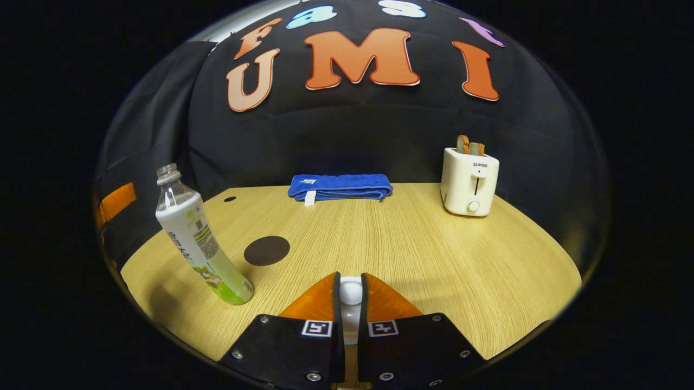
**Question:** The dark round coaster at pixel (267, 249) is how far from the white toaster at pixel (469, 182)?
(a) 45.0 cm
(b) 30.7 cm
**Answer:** (a) 45.0 cm

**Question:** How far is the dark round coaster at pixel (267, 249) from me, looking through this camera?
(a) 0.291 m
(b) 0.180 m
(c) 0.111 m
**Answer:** (a) 0.291 m

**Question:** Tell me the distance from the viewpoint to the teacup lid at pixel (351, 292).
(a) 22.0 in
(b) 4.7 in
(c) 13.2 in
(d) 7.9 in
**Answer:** (b) 4.7 in

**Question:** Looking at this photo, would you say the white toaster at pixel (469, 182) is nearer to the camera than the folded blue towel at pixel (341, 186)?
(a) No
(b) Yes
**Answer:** (b) Yes

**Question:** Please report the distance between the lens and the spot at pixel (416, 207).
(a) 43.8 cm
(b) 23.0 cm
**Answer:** (a) 43.8 cm

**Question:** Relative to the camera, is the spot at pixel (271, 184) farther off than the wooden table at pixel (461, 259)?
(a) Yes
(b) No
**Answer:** (a) Yes

